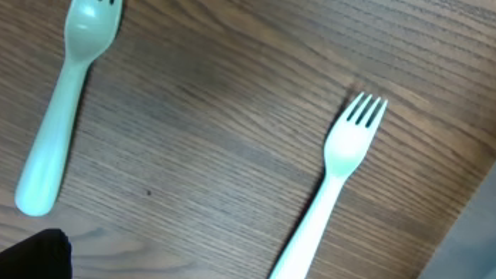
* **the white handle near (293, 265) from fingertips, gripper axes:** 0.4 cm to the left, 15.9 cm down, 14.5 cm forward.
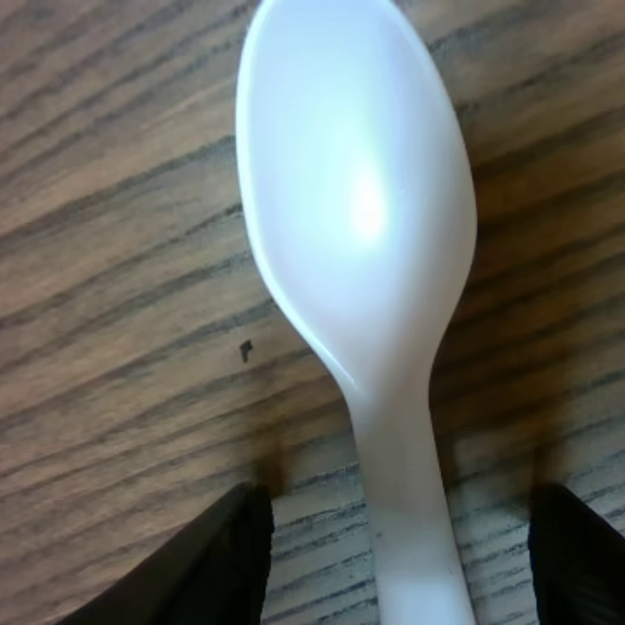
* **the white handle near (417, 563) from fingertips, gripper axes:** 0.5 cm to the right, 0.5 cm down, 0.5 cm back.
